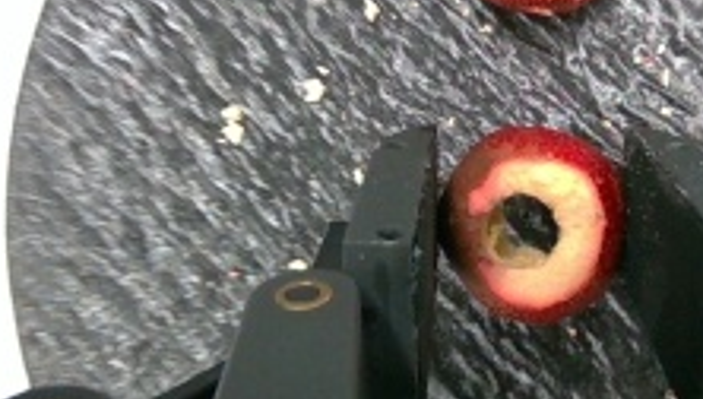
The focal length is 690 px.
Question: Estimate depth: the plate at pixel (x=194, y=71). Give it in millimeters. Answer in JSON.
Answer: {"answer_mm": 148}

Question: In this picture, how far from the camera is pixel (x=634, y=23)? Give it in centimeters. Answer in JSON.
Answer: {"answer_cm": 12.1}

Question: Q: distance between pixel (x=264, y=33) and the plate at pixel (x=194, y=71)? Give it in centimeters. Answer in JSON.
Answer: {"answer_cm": 1.6}

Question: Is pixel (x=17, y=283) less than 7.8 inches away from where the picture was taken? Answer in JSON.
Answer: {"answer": true}

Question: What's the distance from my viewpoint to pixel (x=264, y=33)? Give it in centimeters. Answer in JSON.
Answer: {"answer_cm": 14.5}

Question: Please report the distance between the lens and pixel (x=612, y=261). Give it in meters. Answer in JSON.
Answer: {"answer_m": 0.088}

